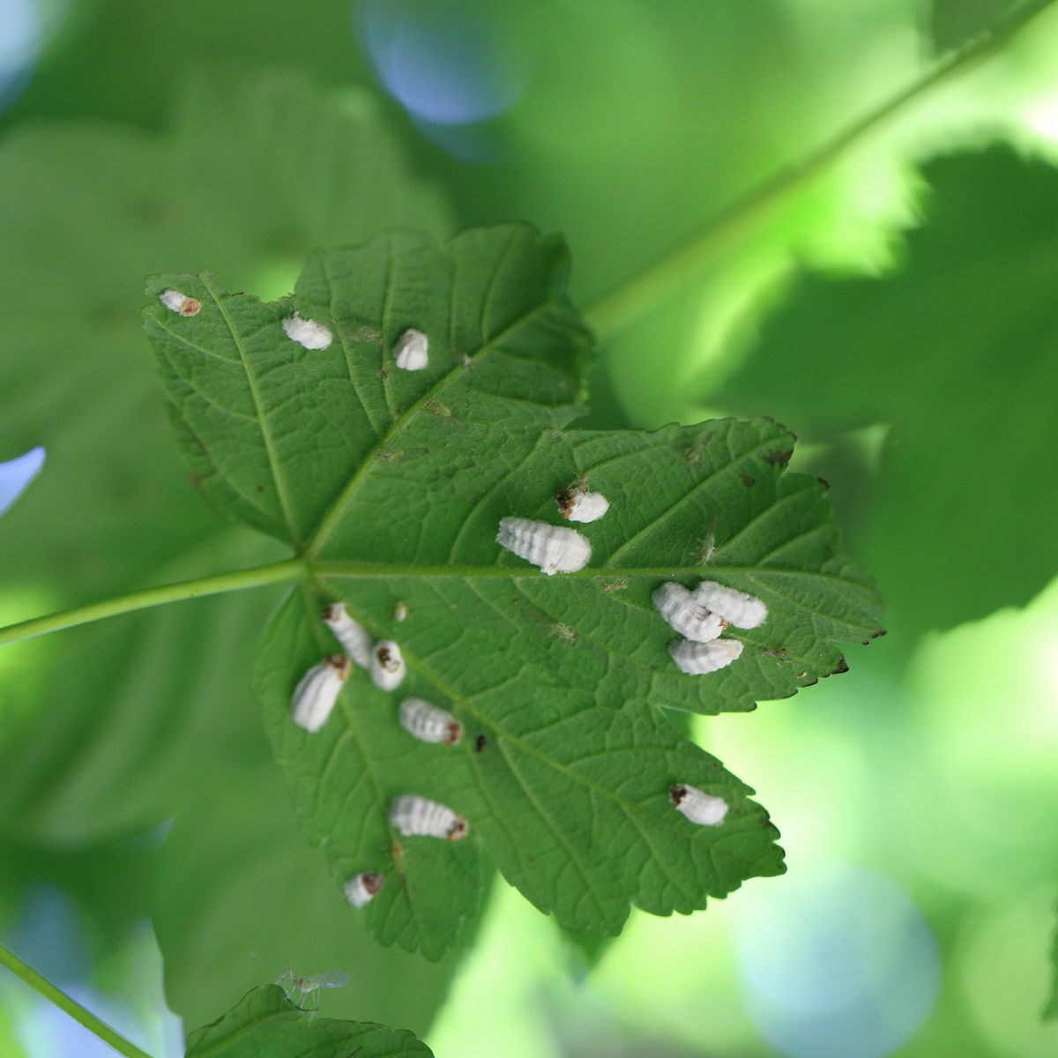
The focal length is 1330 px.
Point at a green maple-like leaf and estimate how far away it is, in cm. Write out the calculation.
Location: (478, 601)
Edge pixels: (303, 273), (711, 892)
Size in the image = sqrt((711 - 303)^2 + (892 - 273)^2) = 741 px
Actual size: about 7.9 cm
Depth = focal length * actual size / size in the image = 1330 * 7.9 / 741 = 14.2 cm
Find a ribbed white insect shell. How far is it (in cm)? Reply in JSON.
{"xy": [545, 545], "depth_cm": 13.7}
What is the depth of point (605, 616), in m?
0.141
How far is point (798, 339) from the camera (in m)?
0.186
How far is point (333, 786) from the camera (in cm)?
15.0
